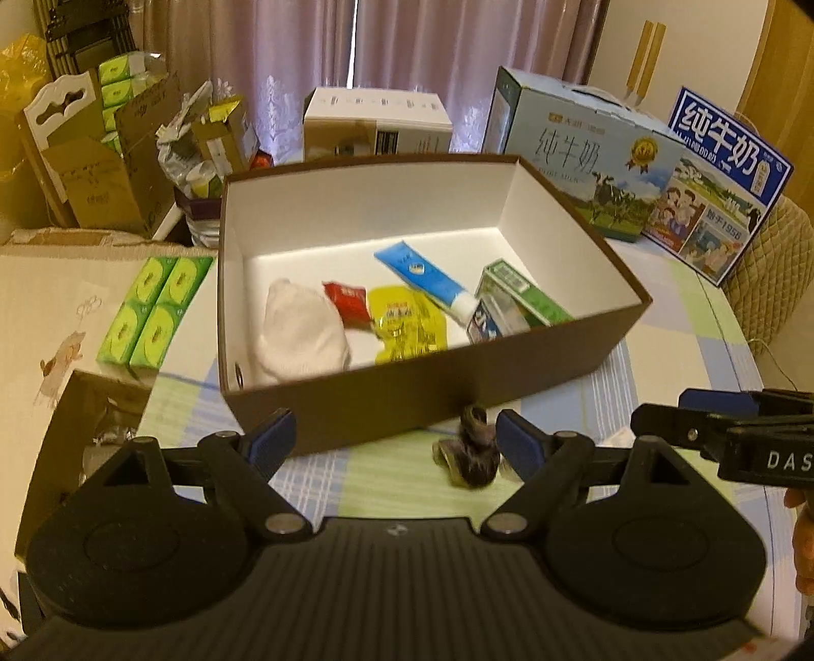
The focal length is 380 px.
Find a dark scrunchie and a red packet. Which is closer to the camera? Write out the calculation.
Dark scrunchie: pixel (471, 453), depth ≈ 26.3 cm
Red packet: pixel (349, 299), depth ≈ 34.1 cm
Comparison: 26.3 < 34.1
Closer: dark scrunchie
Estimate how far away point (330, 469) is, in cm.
26.9
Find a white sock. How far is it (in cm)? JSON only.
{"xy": [300, 330], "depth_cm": 29.0}
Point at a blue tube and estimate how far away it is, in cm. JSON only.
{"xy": [423, 276], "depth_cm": 38.9}
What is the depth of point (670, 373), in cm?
35.7
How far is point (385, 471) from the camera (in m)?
0.272
